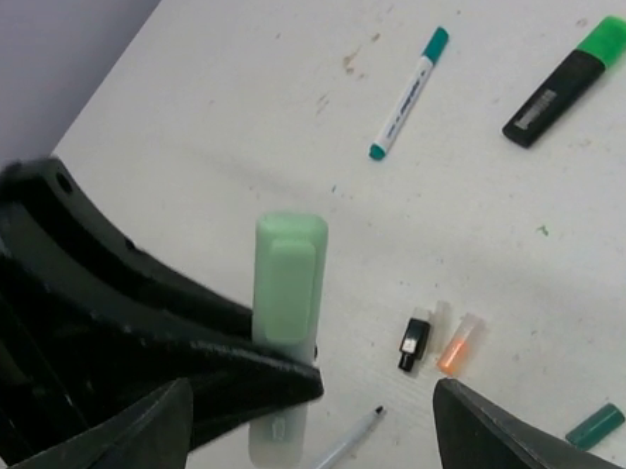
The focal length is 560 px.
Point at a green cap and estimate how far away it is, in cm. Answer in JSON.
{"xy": [614, 33], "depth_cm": 36.7}
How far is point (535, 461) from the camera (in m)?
0.09
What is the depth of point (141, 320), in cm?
17.1
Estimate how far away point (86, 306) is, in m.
0.16
